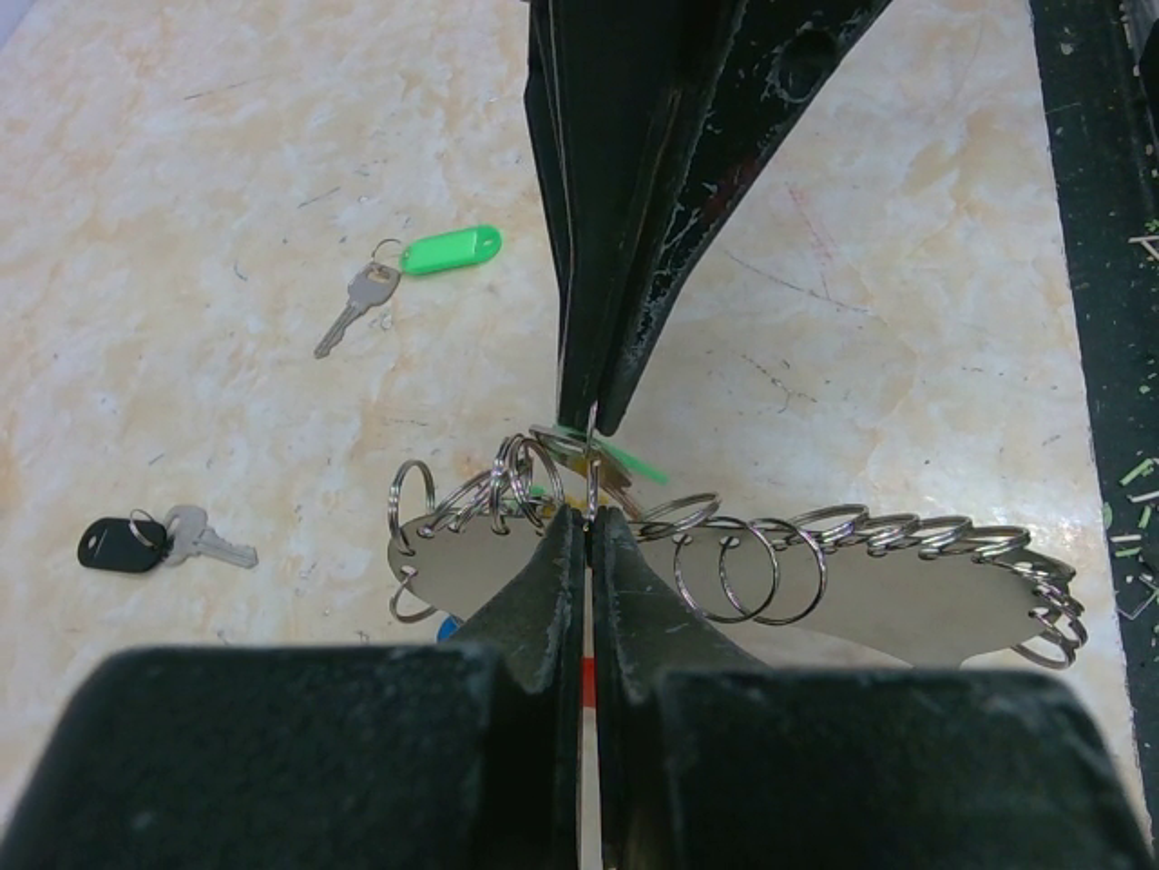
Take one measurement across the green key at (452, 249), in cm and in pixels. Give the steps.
True size ≈ 4.7 cm
Edge pixels: (401, 260), (500, 240)
Size in pixels = sqrt((500 - 401)^2 + (260 - 240)^2) = 101 px
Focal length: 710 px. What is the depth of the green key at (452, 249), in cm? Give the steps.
Depth = focal length * true size / size in pixels = 710 * 4.7 / 101 = 33.0 cm
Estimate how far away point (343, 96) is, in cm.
40.0
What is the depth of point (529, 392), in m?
0.28
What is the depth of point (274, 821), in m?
0.03
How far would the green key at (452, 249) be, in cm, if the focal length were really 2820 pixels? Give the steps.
Depth = focal length * true size / size in pixels = 2820 * 4.7 / 101 = 131.2 cm
